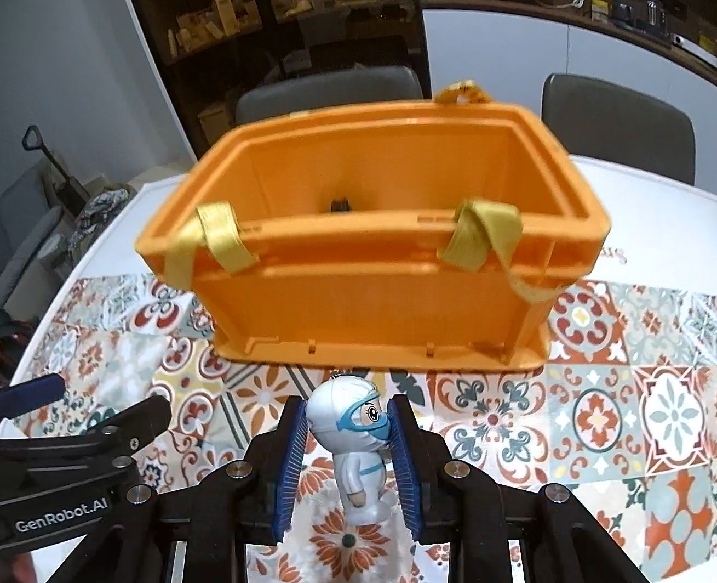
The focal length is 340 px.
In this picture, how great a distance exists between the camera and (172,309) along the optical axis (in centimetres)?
35.9

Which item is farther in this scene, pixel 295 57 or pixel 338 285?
pixel 295 57

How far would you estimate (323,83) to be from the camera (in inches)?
21.90

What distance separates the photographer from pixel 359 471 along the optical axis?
9.4 centimetres

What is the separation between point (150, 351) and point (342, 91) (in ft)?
1.772

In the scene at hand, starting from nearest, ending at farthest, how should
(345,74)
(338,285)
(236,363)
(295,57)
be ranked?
(338,285) → (236,363) → (345,74) → (295,57)

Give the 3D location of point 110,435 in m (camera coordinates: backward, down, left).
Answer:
(-0.089, 0.050, 0.089)

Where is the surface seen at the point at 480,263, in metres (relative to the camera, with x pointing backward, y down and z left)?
(-0.153, -0.014, -0.058)

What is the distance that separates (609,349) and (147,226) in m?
0.391

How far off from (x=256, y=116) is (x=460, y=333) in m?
0.593

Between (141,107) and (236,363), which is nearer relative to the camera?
(236,363)

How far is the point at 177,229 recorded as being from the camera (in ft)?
0.726

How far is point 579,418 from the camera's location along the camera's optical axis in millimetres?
209

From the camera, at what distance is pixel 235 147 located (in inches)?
11.87

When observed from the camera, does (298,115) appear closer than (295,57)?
Yes

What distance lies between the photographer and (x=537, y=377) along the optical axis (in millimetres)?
240

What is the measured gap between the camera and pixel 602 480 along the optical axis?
0.566 feet

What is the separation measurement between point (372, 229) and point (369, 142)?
0.587 feet

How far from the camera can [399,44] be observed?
1.033 metres

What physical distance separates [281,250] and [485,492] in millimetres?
154

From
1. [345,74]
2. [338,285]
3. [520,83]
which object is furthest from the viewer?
[520,83]

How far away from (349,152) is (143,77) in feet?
5.010

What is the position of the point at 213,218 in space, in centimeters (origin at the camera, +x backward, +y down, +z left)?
(-17.3, -4.2, 8.0)
